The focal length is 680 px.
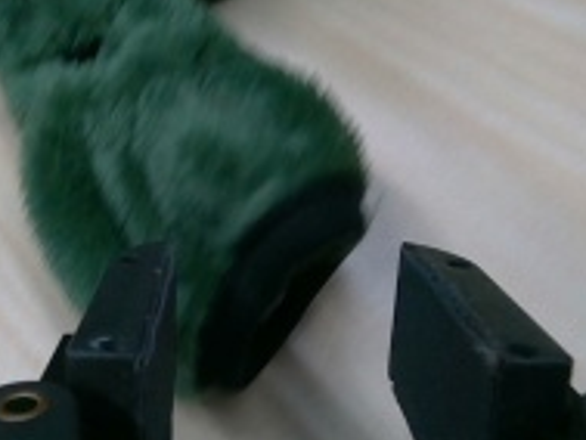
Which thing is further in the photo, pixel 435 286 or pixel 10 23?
pixel 10 23

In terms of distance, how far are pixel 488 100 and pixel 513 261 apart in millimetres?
45

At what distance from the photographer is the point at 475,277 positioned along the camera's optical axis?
0.090m

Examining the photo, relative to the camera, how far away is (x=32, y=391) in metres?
0.066

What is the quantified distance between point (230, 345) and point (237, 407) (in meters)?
0.031

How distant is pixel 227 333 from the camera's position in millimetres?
106

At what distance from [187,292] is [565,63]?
12.0 cm

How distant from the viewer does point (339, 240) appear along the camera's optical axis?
0.378 ft

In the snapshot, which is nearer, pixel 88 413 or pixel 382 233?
pixel 88 413

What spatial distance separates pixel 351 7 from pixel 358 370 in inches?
4.12

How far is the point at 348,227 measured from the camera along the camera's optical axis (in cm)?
11.4

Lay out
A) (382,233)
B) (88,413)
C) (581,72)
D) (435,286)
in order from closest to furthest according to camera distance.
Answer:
(88,413) → (435,286) → (382,233) → (581,72)

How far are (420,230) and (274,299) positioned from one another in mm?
57

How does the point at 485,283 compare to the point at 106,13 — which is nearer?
the point at 485,283

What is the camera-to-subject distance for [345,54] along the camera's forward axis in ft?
0.598

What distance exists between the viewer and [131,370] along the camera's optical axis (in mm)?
66

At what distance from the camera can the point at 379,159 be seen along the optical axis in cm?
16.4

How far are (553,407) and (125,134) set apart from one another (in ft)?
0.299

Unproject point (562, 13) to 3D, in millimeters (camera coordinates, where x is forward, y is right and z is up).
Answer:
(187, 70, 54)

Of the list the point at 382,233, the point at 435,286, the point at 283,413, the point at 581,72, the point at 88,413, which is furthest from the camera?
the point at 581,72

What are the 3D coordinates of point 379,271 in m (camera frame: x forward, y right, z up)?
(0.148, 0.018, -0.011)

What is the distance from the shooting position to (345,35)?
0.610ft

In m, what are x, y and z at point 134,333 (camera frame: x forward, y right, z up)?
(0.071, -0.017, -0.012)
